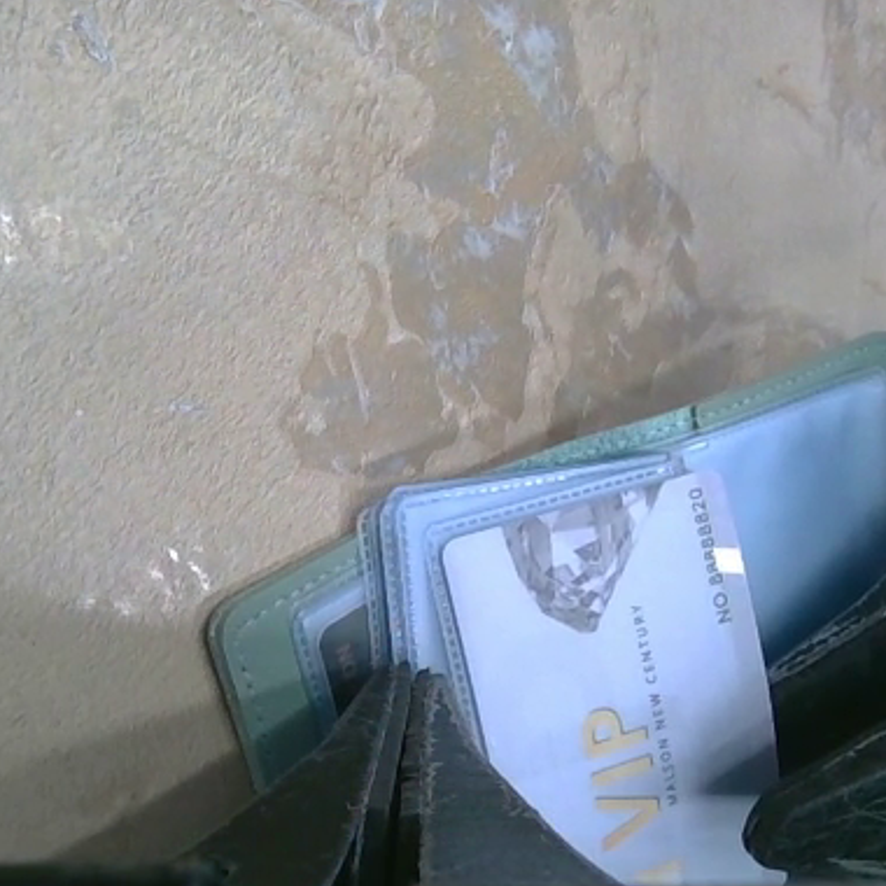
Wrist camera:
(1) The silver-grey card located at [621, 651] would fall on which page of a book spread, right or left, if the image is printed mirrored?
Solution: left
(2) If this photo were flipped left-to-right, on which side would the silver-grey card located at [621, 651] appear, left or right?
Solution: left
